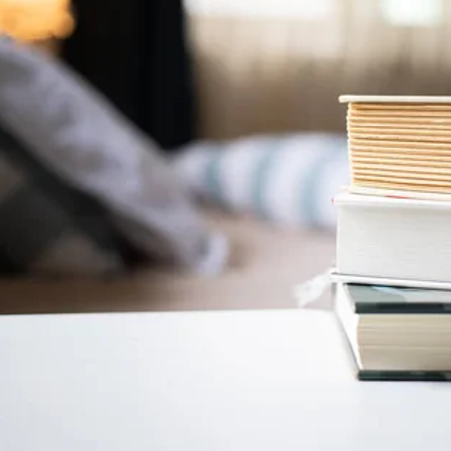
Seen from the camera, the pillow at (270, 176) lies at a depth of 2.57 m.
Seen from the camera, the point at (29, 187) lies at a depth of 2.01 m.
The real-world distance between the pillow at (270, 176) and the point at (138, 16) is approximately 1.31 m.
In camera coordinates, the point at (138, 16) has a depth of 3.73 m.
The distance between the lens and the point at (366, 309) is 1.38 m.
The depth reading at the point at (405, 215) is 1.39 m.
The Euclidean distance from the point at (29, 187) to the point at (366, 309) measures 0.81 m.
